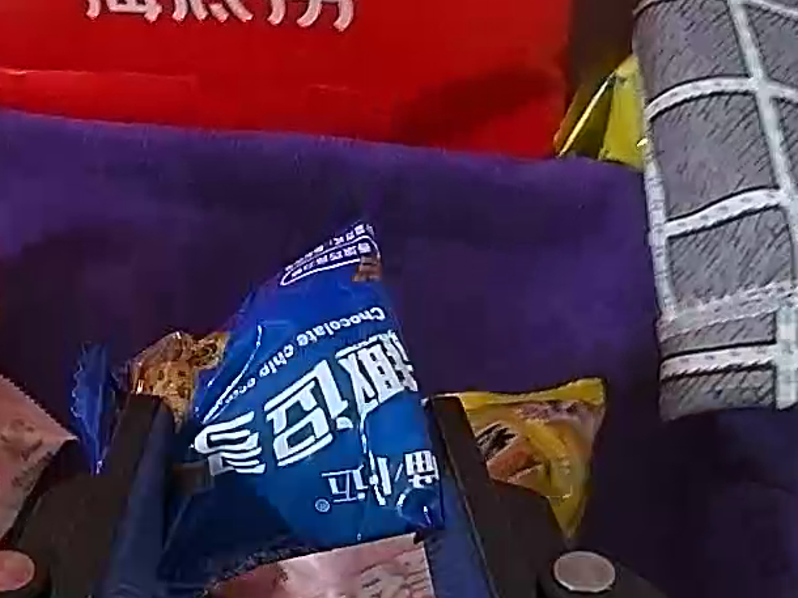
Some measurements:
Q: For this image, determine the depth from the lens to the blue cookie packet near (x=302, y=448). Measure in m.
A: Roughly 0.105m.
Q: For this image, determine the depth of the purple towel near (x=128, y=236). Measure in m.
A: Roughly 0.292m.
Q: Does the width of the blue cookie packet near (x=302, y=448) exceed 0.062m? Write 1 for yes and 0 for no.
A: 0
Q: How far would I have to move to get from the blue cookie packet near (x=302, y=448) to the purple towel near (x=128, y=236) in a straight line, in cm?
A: Roughly 19.8cm.
